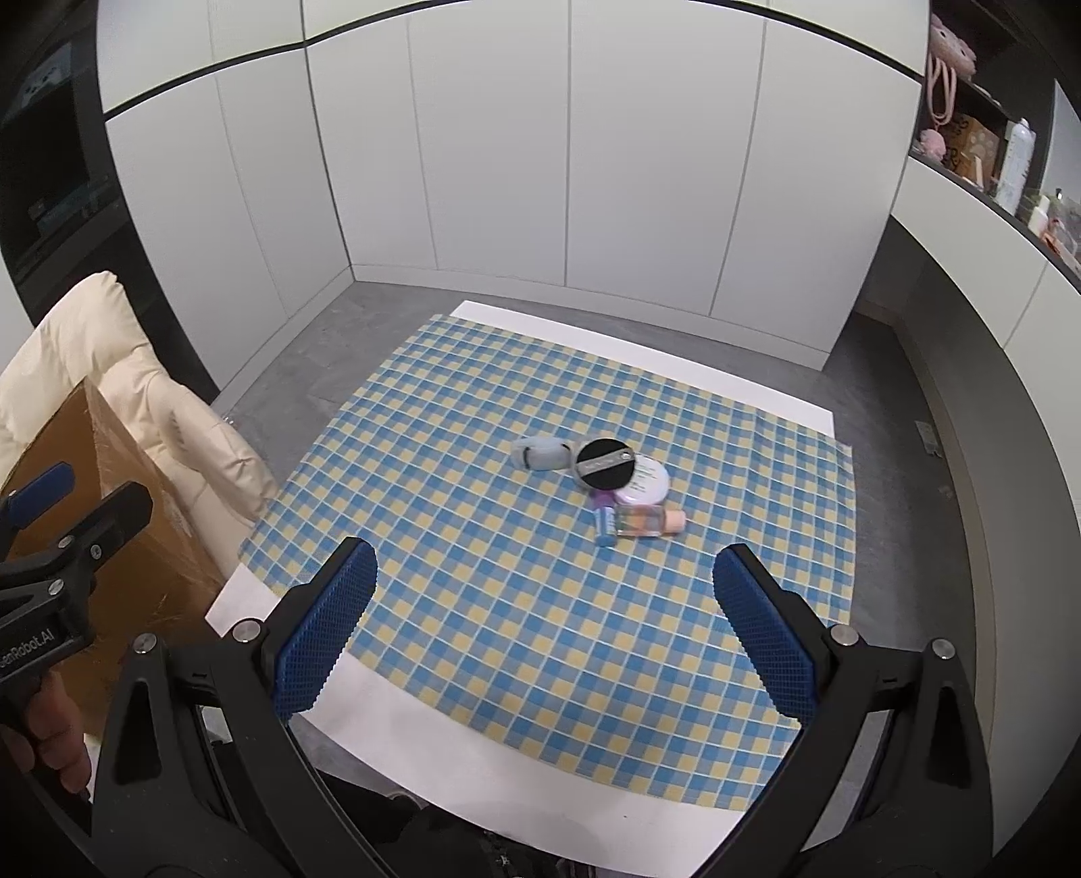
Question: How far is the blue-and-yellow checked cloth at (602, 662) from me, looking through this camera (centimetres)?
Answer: The distance from the camera to the blue-and-yellow checked cloth at (602, 662) is 28 cm.

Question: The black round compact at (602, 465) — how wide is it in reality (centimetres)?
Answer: The real width of the black round compact at (602, 465) is roughly 6 cm.

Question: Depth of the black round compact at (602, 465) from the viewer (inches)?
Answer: The distance from the camera to the black round compact at (602, 465) is 14 in.

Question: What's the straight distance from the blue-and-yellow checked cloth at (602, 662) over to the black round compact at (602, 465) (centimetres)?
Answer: The direct distance between the blue-and-yellow checked cloth at (602, 662) and the black round compact at (602, 465) works out to 17 cm.

